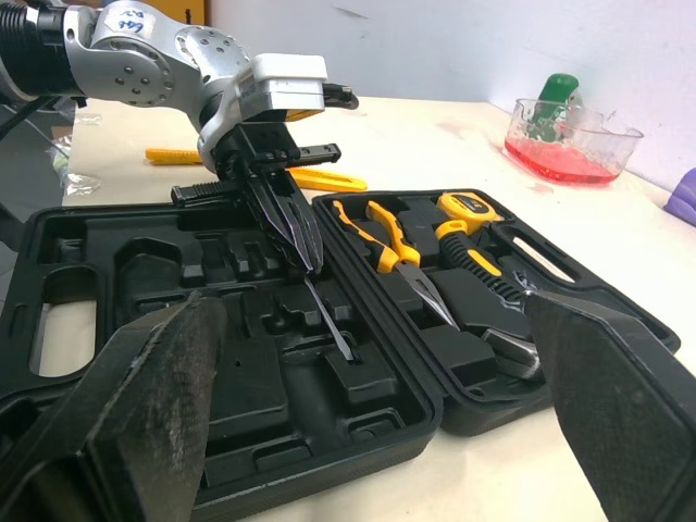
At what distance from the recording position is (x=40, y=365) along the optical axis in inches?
8.34

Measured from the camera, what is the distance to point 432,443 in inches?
8.44

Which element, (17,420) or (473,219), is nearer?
(17,420)

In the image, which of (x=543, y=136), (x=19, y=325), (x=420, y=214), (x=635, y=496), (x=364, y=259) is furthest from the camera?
(x=543, y=136)

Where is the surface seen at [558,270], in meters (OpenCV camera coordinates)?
(0.169, 0.008, 0.343)

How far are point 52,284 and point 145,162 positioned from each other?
0.23 metres

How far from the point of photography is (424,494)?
0.19m

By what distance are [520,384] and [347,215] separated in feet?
0.64

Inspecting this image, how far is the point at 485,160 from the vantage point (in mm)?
622

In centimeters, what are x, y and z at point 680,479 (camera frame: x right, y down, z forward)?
(4.5, 2.9, 5.7)

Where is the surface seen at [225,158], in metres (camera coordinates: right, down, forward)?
(-0.082, -0.069, 0.289)

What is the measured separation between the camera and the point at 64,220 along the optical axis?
0.941 feet

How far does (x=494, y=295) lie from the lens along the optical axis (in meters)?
0.29

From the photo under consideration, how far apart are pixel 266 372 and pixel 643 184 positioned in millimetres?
686

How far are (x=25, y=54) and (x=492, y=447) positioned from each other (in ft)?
1.19

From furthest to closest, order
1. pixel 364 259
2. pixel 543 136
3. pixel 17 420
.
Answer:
pixel 543 136
pixel 364 259
pixel 17 420

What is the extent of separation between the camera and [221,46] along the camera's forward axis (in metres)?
0.30

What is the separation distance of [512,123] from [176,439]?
0.69 meters

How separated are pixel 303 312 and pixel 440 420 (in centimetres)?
9.9

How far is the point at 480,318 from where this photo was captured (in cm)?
26.6

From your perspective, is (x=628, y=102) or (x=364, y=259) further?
(x=628, y=102)

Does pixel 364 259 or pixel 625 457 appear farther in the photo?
pixel 364 259

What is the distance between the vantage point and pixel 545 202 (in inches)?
20.77
